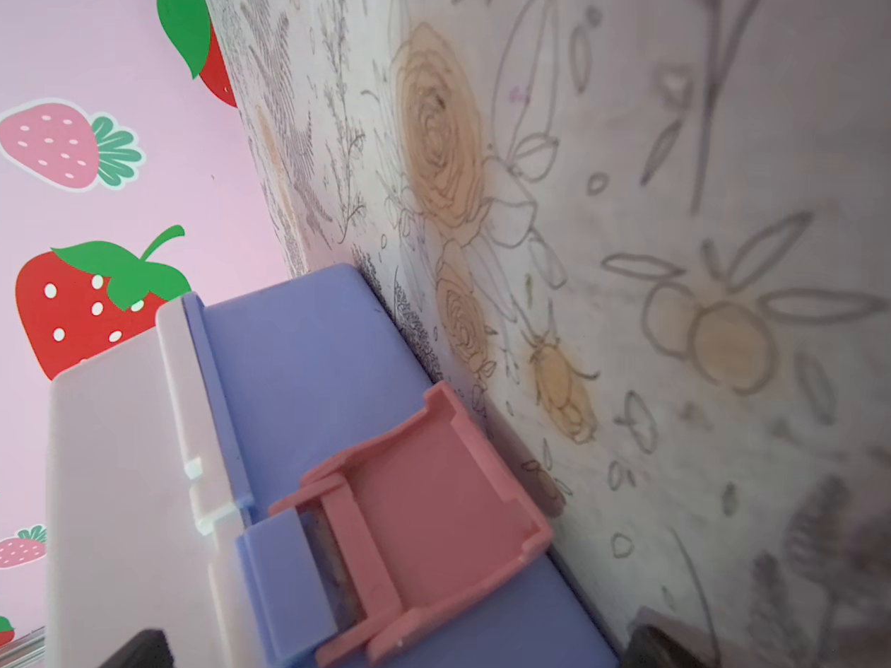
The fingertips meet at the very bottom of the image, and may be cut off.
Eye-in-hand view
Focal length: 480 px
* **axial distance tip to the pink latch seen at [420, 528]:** 32mm.
